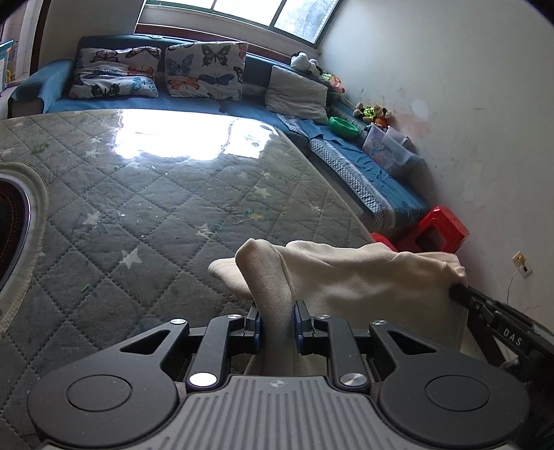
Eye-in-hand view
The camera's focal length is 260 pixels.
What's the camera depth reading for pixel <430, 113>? 5.3ft.
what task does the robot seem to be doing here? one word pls Folding
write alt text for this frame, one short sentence Black grippers hold up a cream cloth over a grey, star-patterned surface in a room with blue seating.
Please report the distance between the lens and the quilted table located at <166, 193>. Around 1.0ft.
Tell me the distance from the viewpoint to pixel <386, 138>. I'd estimate 5.7ft.
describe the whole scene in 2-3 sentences Black robot grippers are at the bottom of the view, with a cream piece of fabric bunched and raised between them. Below and beyond it is a grey quilted-looking surface with pale star shapes, shiny where the window light hits it. Along the back and right are blue seating with patterned cushions, some soft toys, a clear plastic container and a red object by a plain wall.
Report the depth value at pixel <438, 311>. Around 0.7ft.
